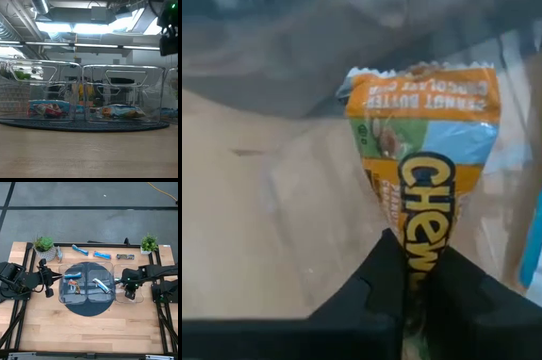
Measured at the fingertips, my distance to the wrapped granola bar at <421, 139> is 49 mm.
